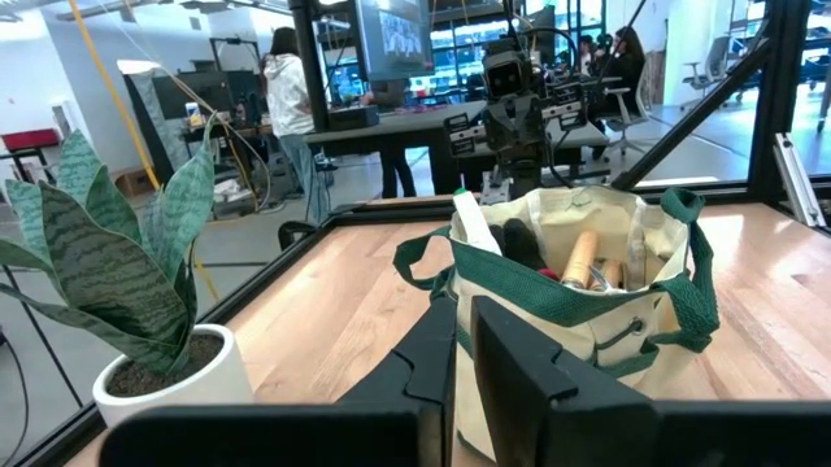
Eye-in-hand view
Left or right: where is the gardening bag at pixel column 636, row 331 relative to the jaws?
Measured against the claw, the gardening bag at pixel column 636, row 331 lies right.

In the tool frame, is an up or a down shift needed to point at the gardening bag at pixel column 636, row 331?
To aim directly at the gardening bag at pixel column 636, row 331, the end effector must shift, in its own frame, down.

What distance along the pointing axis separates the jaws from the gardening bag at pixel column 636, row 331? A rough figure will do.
In the pointing direction, the distance still to close between the jaws and the gardening bag at pixel column 636, row 331 is 8 centimetres.

